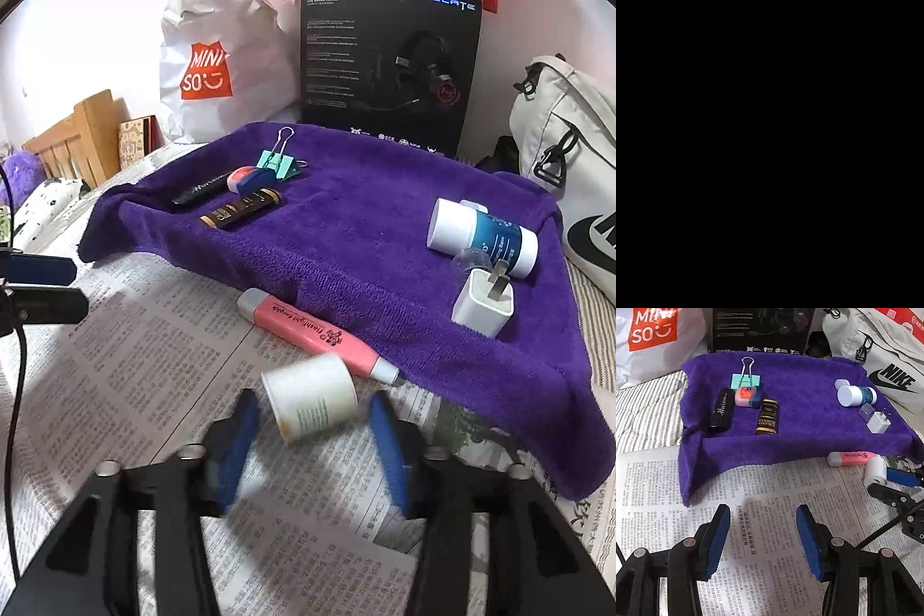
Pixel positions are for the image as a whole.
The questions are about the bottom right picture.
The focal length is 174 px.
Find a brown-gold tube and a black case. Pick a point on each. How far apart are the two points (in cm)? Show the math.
Brown-gold tube: pixel (767, 417), depth ≈ 20.4 cm
Black case: pixel (722, 407), depth ≈ 20.5 cm
Difference in the image plane ≈ 5.8 cm
Depth difference = 20.5 - 20.4 = 0.1 cm
Distance = sqrt(difference in the image plane^2 + depth difference^2) = sqrt(5.8^2 + 0.1^2) = 5.8 cm
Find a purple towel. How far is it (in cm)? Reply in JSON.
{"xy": [802, 426], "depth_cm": 21.8}
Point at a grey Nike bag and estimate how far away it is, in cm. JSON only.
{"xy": [887, 358], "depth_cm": 25.2}
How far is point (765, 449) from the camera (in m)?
0.165
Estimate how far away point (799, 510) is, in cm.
11.1
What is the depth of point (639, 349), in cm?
18.2
